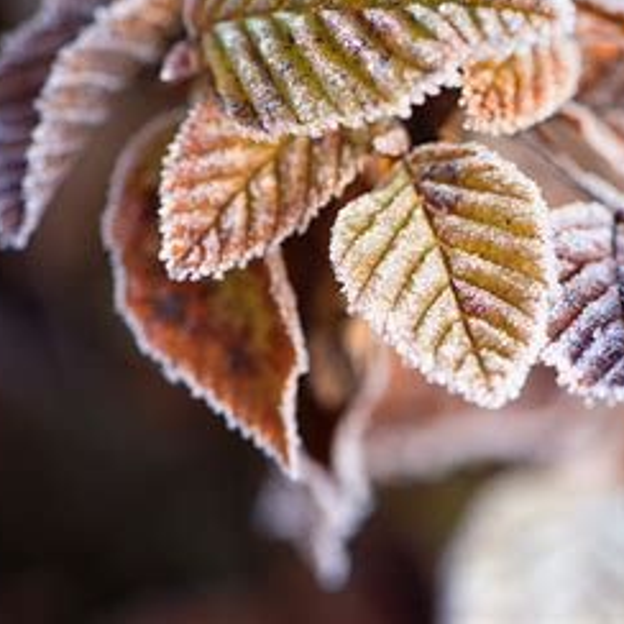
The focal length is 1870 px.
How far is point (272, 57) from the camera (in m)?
0.243
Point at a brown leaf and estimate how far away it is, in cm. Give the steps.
Location: (205, 315)
Edge pixels: (116, 172), (297, 469)
Apparent span = √((297 - 116)² + (469 - 172)²) = 348 px
Actual span ≈ 5.1 cm
Distance = focal length × actual span / apparent span = 1870 × 5.1 / 348 = 27.4 cm
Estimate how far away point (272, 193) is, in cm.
25.0
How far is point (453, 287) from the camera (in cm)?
23.8
